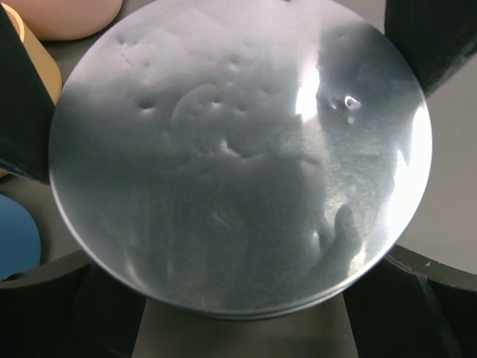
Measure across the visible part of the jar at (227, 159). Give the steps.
Actual size: about 8.9 cm
Edges: (49, 159), (431, 159)
Size in the image = 431 - 49 = 382 px
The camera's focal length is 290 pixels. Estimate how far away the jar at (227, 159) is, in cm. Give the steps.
Depth = focal length * actual size / size in the image = 290 * 8.9 / 382 = 6.8 cm
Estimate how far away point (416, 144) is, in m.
0.067
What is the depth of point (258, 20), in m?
0.077
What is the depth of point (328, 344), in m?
0.132
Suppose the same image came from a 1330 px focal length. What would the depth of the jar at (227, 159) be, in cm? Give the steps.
Depth = focal length * actual size / size in the image = 1330 * 8.9 / 382 = 31.0 cm
